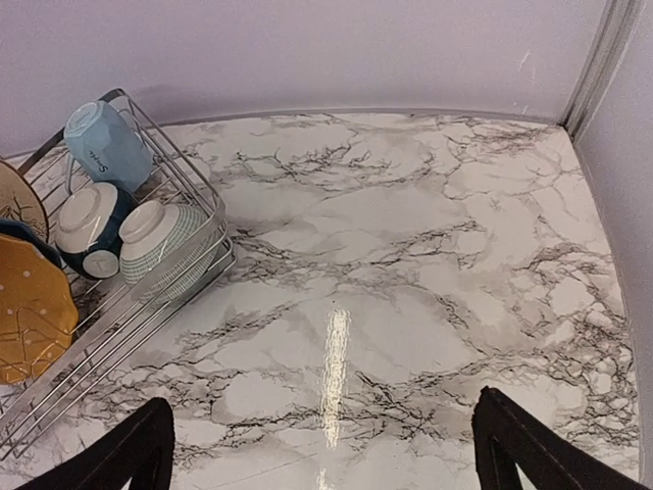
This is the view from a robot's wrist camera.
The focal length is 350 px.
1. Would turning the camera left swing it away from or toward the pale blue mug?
toward
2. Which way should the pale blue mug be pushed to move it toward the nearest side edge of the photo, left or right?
left
